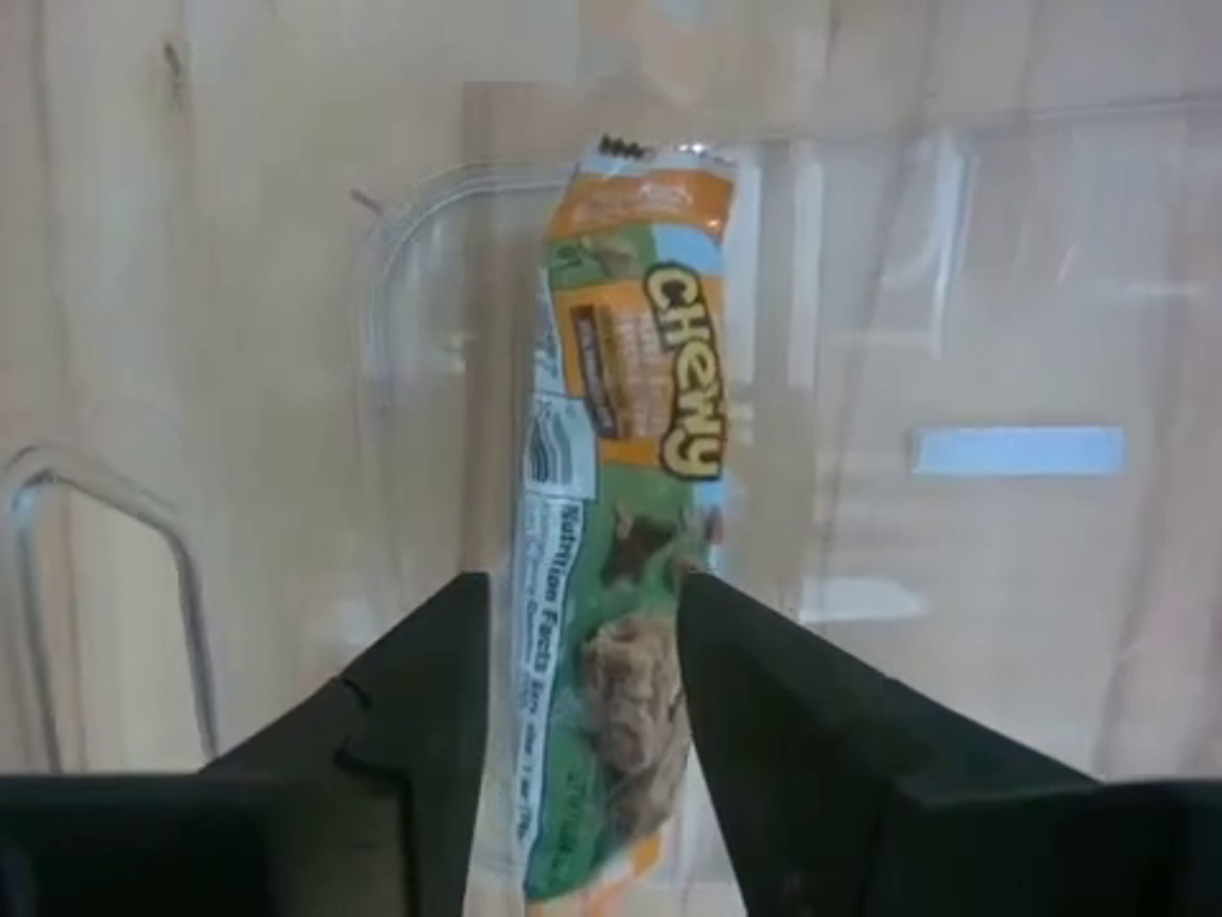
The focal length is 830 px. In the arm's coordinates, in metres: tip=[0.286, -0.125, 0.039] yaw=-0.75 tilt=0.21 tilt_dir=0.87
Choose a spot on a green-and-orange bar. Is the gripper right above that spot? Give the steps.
Green-and-orange bar: at (619, 459)
Where the gripper would land: (565, 538)
Gap right in the picture ≈ 0.010 m
Gap up in the picture ≈ 0.013 m
Picture right, in the arm's axes = (cos(yaw), sin(yaw)) = (cos(-0.75), sin(-0.75)) = (0.732, -0.682)
Picture up, in the arm's axes = (-sin(yaw), cos(yaw)) = (0.682, 0.732)
Move = gap right × picture right + gap up × picture up = 0.010 × (0.732, -0.682) + 0.013 × (0.682, 0.732) = (0.016, 0.003) m
Goal = tip + move = (0.286, -0.125) + (0.016, 0.003) = (0.302, -0.122) m
Distance to move = √(0.016² + 0.003²) = 0.016 m
Lined up (within 0.02 m)? 0.016 < 0.02, so yes
